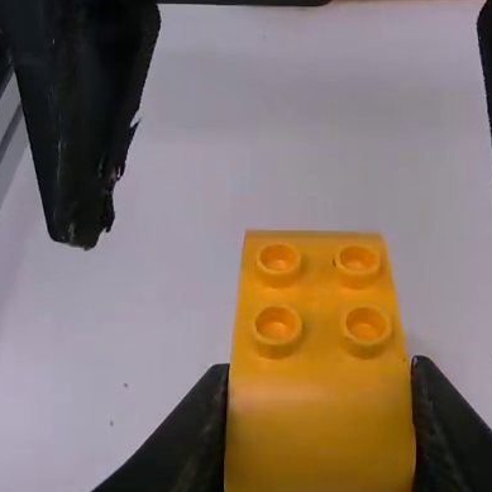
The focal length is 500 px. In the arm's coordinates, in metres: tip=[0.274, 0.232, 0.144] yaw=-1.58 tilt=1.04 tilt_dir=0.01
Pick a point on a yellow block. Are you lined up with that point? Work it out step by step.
Yellow block: pixel (320, 435)
Going straight down, the gripper lands at: (322, 388)
Gap right in the image ≈ 0.000 m
Gap up in the image ≈ -0.010 m
Image right, in the arm's axes = (cos(yaw), sin(yaw)) = (cos(-1.58), sin(-1.58)) = (-0.009, -1.000)
Image up, in the arm's axes = (-sin(yaw), cos(yaw)) = (1.000, -0.009)
Move = gap right × image right + gap up × image up = 0.000 × (-0.009, -1.000) + (-0.010) × (1.000, -0.009) = (-0.010, 0.000) m
Goal = tip + move = (0.274, 0.232) + (-0.010, 0.000) = (0.264, 0.232) m
Distance to move = √((-0.010)² + 0.000²) = 0.010 m
Lined up (within 0.02 m)? 0.010 < 0.02, so yes
